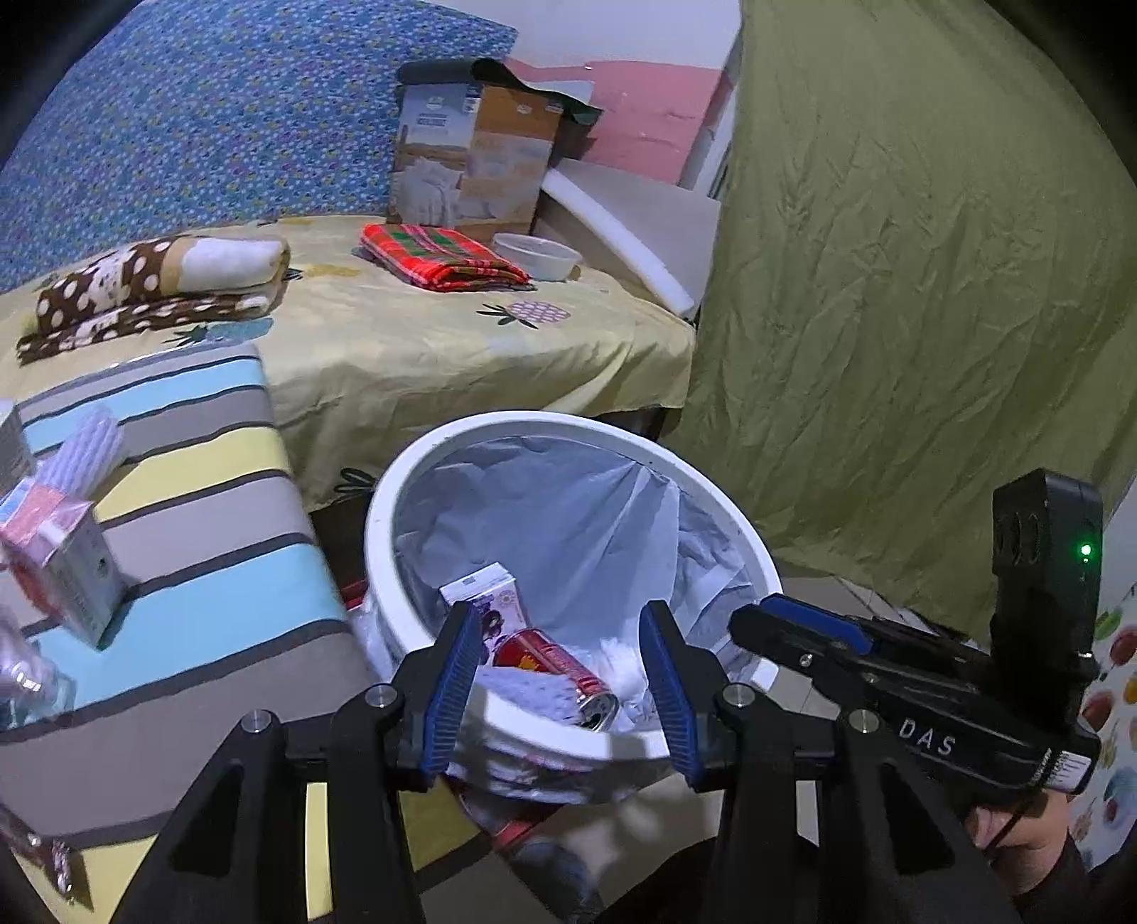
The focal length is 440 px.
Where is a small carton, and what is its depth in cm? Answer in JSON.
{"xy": [491, 588], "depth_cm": 30.3}
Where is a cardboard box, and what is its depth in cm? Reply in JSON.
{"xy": [475, 146], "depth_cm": 81.3}
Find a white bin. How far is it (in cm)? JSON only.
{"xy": [511, 752], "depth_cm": 14.8}
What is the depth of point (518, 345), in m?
0.623
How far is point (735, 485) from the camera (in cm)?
99.2
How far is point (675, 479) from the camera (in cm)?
32.2
